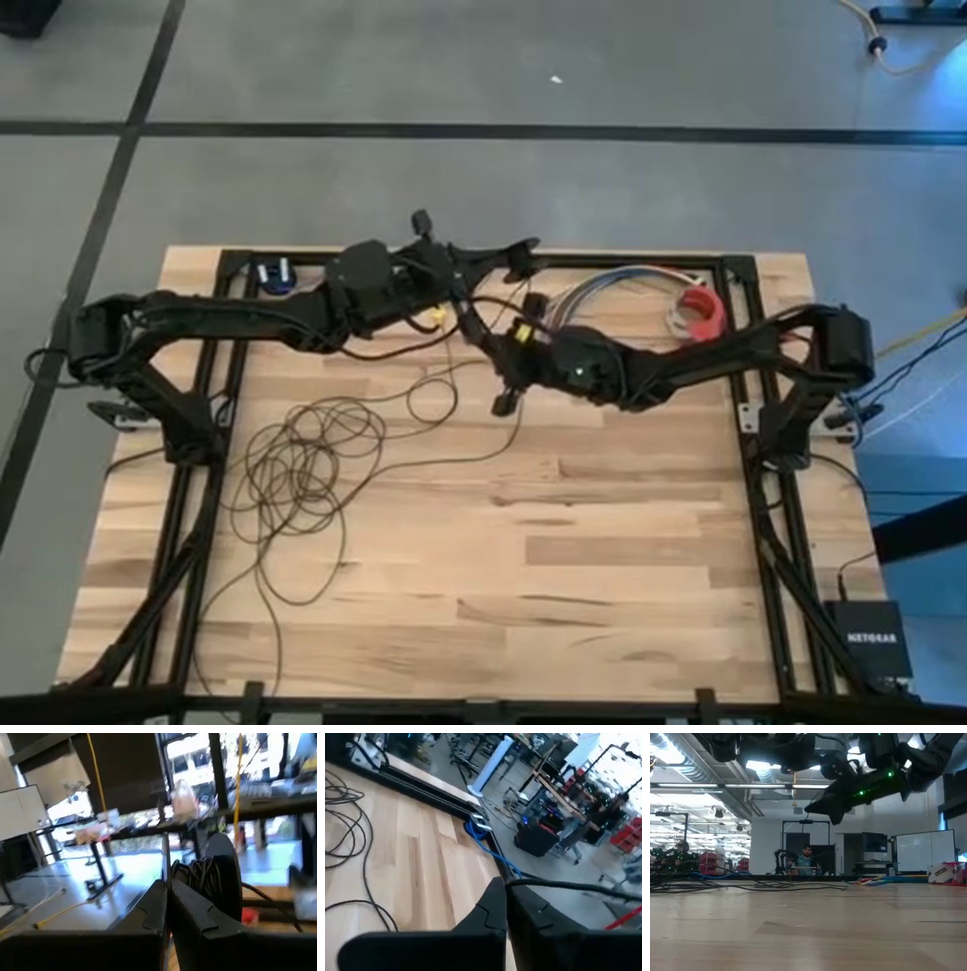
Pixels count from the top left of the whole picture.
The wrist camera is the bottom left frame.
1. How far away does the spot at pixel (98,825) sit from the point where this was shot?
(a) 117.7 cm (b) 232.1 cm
b
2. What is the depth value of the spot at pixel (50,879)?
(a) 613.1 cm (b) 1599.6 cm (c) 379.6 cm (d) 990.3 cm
c
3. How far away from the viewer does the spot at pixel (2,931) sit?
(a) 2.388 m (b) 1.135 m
a
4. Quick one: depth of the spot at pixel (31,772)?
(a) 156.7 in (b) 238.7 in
a
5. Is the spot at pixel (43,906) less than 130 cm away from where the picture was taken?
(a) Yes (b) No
b
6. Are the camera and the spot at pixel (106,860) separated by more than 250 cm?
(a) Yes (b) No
a
